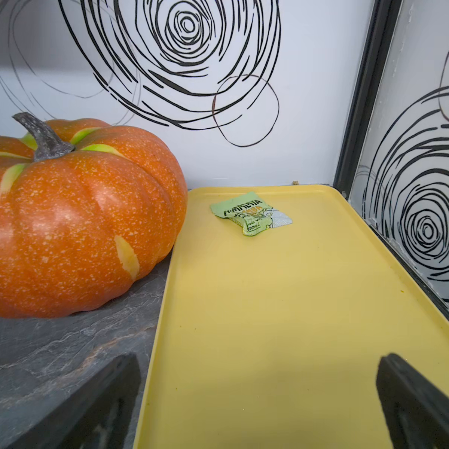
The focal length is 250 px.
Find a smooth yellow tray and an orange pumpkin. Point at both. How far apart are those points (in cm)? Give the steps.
Smooth yellow tray: at (289, 306), depth ~ 25.6 cm
Orange pumpkin: at (37, 231), depth ~ 17.3 cm
Gap across the image ~ 19.9 cm
Depth gap = 25.6 - 17.3 = 8.3 cm
Total distance = sqrt(gap across the image**2 + depth gap**2) = sqrt(19.9**2 + 8.3**2) = 21.6 cm
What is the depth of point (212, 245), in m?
0.328
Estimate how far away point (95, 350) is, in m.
0.216
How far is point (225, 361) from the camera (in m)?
0.209
